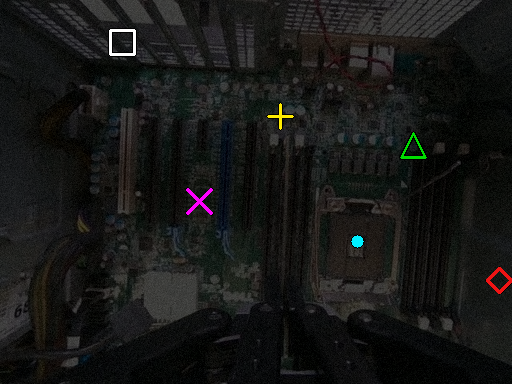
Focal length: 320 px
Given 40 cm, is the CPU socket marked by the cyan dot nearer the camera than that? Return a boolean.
True
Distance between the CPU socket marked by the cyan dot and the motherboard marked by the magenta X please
Approx. 14.0 cm
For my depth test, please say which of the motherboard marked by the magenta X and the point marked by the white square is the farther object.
The motherboard marked by the magenta X
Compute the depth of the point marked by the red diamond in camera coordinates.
Approx. 23.3 cm
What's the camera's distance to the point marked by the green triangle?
Approx. 26.2 cm
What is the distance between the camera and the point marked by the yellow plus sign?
Approx. 26.6 cm
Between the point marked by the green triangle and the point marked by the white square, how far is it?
Approx. 24.0 cm
